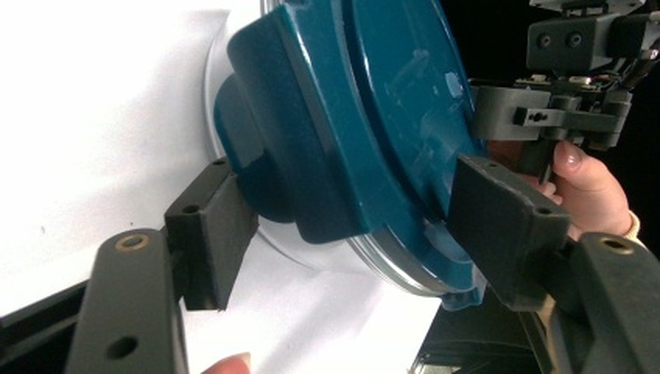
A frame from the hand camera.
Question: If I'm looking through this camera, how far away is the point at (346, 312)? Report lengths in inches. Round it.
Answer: 7 inches

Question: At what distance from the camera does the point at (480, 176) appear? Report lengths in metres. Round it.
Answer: 0.08 metres

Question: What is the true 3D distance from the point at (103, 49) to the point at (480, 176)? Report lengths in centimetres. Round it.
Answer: 12 centimetres

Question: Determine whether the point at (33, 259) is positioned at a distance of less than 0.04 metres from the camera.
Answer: No

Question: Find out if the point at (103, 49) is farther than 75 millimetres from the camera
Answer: Yes

